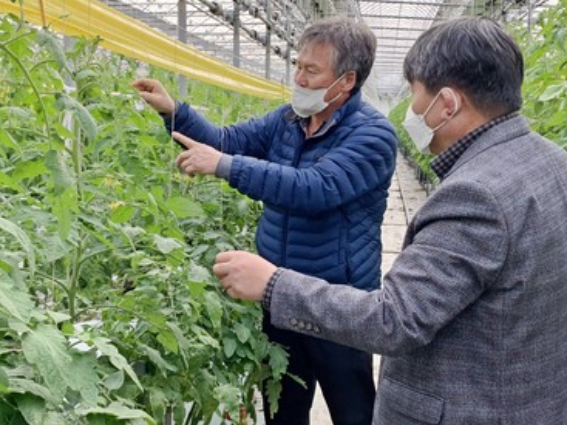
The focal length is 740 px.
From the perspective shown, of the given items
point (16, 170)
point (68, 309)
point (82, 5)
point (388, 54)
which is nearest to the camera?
point (16, 170)

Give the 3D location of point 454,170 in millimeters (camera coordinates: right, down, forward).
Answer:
(312, -77, 1384)

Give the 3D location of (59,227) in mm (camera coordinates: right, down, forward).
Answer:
(-372, 26, 1214)

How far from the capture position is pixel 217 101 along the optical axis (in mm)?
6032

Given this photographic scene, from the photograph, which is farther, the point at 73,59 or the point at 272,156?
the point at 272,156

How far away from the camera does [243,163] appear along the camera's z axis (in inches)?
80.8

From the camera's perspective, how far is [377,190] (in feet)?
7.31

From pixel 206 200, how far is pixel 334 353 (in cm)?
78

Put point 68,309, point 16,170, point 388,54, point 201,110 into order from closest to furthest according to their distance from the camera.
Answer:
point 16,170, point 68,309, point 201,110, point 388,54

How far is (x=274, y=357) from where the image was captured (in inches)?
80.3

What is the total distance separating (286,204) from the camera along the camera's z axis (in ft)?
6.81

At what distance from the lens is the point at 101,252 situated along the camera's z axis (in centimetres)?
157

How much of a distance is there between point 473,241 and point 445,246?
1.8 inches

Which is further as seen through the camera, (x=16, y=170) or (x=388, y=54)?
(x=388, y=54)

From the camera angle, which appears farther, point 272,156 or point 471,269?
point 272,156

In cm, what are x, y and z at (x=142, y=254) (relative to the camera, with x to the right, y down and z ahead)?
(-28, 8, 145)

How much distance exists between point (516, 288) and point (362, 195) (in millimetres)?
885

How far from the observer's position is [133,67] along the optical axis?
13.1 feet

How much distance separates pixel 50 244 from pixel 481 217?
2.44 ft

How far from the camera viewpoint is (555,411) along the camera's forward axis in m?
1.44

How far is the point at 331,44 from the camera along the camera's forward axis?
7.20 ft

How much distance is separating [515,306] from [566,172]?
11.0 inches

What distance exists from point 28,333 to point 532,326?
926 mm
